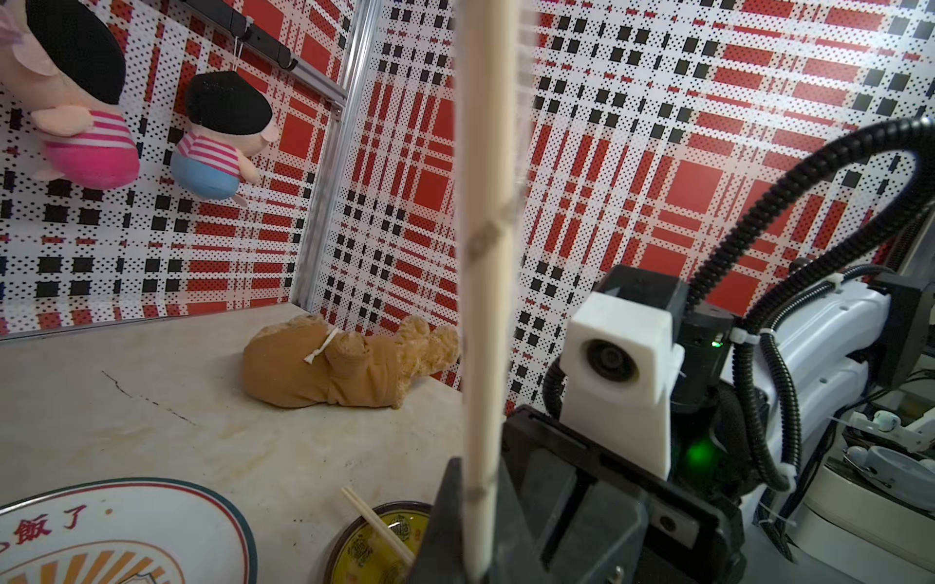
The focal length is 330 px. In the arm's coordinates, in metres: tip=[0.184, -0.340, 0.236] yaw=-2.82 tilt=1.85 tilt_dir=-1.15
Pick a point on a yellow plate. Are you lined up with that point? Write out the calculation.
Yellow plate: pixel (362, 562)
Where the gripper would land if lowered straight down: below the image
Offset right in the image ≈ -0.029 m
Offset up in the image ≈ 0.160 m
Image right, in the arm's axes = (cos(yaw), sin(yaw)) = (cos(-2.82), sin(-2.82)) = (-0.949, -0.316)
Image up, in the arm's axes = (-sin(yaw), cos(yaw)) = (0.316, -0.949)
Move = offset right × image right + offset up × image up = -0.029 × (-0.949, -0.316) + 0.160 × (0.316, -0.949) = (0.078, -0.143) m
New position = tip + move = (0.184, -0.340) + (0.078, -0.143) = (0.262, -0.483) m
Length of the move = √(0.078² + (-0.143)²) = 0.163 m
Lined up (within 0.02 m)? 0.163 ≥ 0.02, so no
